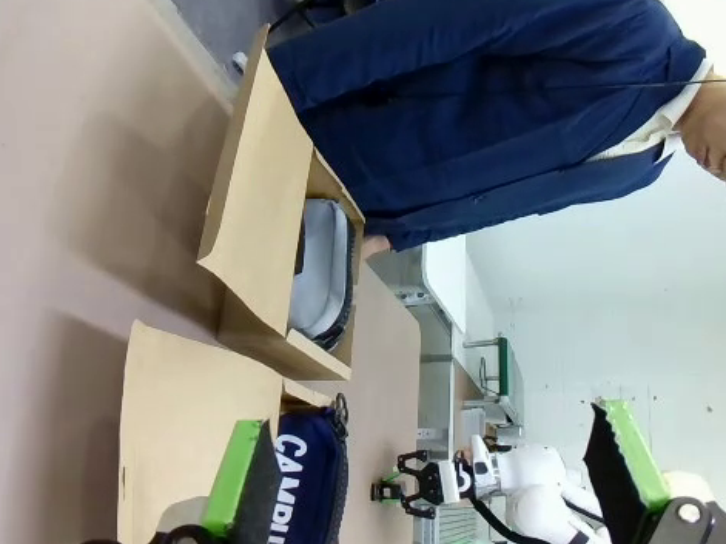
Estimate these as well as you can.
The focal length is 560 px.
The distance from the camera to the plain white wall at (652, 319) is 10.8 ft.
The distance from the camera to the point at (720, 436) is 9.1 ft.
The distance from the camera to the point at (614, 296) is 11.4 ft.
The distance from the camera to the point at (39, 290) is 1.2 ft.
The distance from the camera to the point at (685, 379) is 10.0 ft.
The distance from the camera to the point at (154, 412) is 1.3 ft.
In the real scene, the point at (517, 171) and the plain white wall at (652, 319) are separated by 9.9 ft, point to point.
